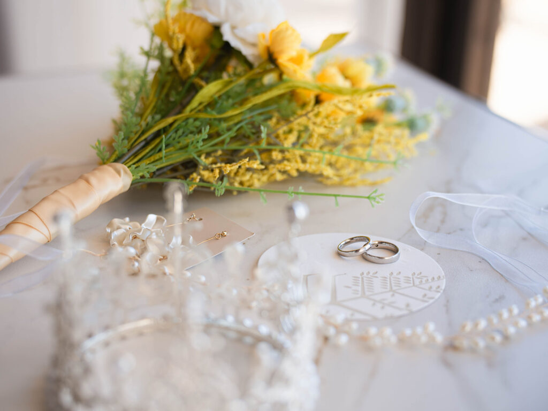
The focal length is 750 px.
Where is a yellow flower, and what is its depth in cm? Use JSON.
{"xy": [286, 51], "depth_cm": 51.2}
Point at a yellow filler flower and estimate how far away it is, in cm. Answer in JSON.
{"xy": [185, 33], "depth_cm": 55.0}
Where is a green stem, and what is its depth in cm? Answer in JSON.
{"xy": [258, 190], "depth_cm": 46.9}
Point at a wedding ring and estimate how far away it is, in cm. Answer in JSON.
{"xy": [382, 258], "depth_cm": 45.1}
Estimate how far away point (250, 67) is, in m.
0.557
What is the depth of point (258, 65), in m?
0.542
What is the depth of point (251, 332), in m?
0.382
